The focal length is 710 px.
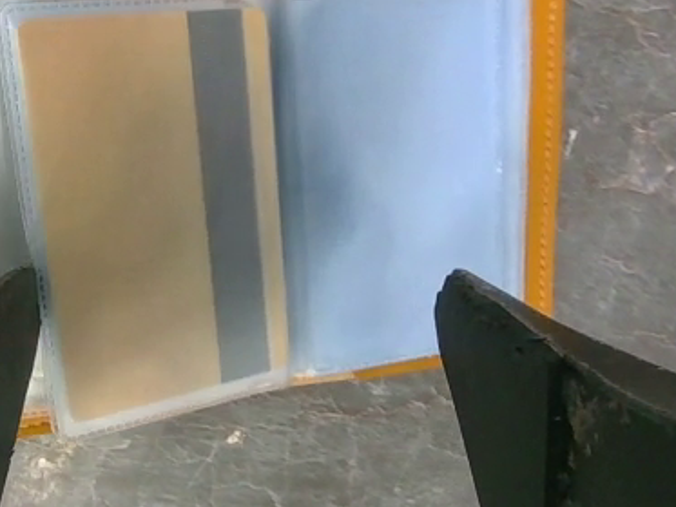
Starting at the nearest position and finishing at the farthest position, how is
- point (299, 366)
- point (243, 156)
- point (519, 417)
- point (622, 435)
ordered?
point (622, 435) → point (519, 417) → point (243, 156) → point (299, 366)

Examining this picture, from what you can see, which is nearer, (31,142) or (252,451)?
(31,142)

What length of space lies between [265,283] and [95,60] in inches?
2.50

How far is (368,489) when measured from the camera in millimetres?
207

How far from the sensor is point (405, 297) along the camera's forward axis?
18.4 centimetres

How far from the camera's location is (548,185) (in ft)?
0.655

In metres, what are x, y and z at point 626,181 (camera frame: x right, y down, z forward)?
(0.081, -0.021, 0.211)

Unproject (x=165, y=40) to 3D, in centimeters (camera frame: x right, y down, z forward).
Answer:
(-3.6, -4.4, 14.3)

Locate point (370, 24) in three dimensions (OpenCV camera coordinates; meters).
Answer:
(0.007, -0.053, 0.162)

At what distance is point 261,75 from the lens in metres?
0.155

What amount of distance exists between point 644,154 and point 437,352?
83 millimetres

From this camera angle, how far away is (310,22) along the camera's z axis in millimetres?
158

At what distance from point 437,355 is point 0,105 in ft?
0.407

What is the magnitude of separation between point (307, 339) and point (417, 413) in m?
0.048

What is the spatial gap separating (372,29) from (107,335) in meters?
0.092

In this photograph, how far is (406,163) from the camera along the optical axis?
17.4cm

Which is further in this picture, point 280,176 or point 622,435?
point 280,176

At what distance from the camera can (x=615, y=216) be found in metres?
0.213

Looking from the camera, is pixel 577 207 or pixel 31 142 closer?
pixel 31 142

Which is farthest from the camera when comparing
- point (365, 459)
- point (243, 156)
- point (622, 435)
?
point (365, 459)

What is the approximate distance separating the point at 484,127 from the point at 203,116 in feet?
0.233

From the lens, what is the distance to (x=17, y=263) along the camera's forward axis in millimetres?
147

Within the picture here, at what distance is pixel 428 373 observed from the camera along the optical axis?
0.671 feet
